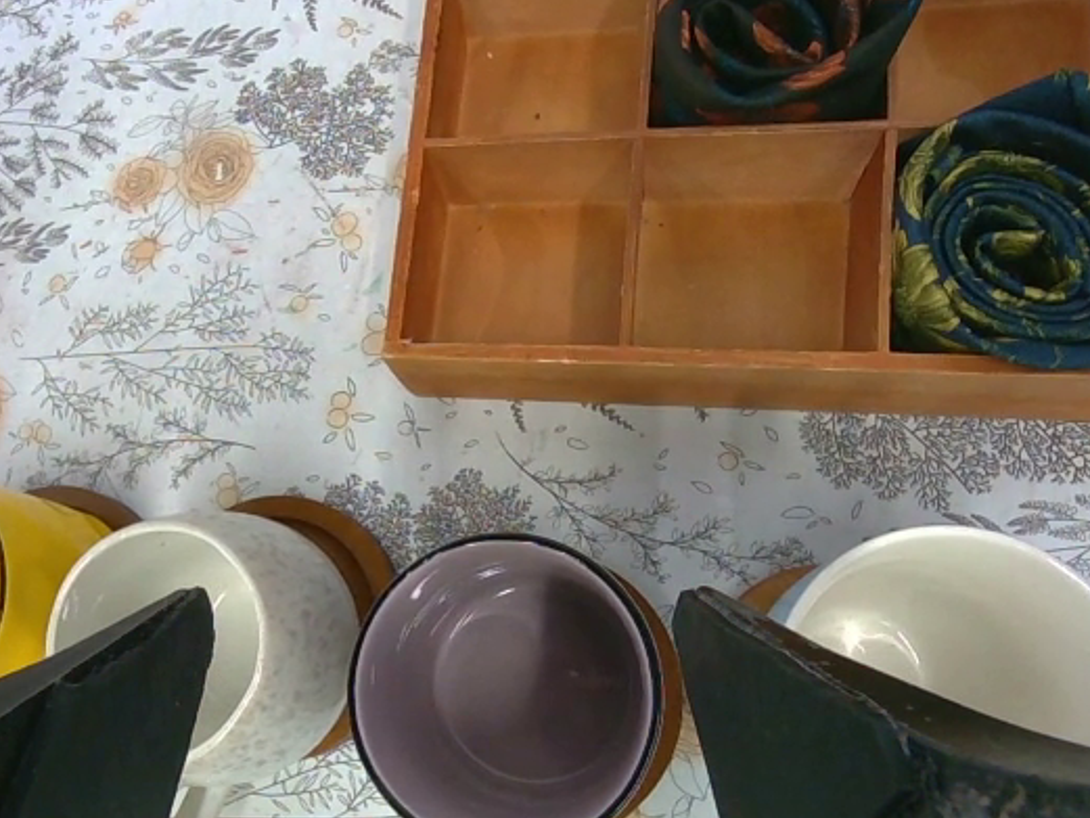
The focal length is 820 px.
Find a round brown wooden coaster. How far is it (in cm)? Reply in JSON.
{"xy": [352, 549], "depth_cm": 33.3}
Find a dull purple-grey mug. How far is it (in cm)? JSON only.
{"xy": [507, 680], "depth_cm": 31.1}
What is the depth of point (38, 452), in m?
0.39
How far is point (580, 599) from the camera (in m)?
0.30
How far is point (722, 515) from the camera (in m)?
0.31
